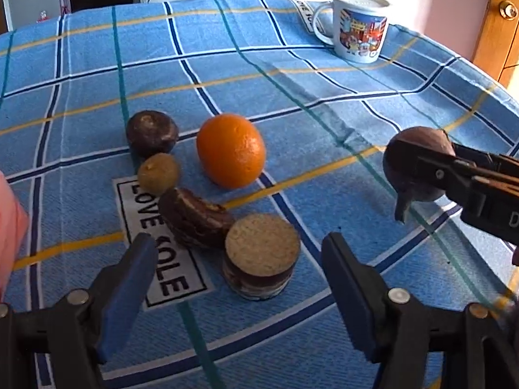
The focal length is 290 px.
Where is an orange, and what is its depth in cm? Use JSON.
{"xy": [231, 149], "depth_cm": 16.7}
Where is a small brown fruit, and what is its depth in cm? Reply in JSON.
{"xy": [159, 173], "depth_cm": 17.1}
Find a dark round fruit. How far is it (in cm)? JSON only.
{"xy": [151, 134], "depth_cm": 19.9}
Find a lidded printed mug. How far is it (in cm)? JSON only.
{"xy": [358, 29], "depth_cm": 36.3}
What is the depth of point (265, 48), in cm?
39.2
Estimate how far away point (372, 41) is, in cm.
37.4
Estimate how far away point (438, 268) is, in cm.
14.3
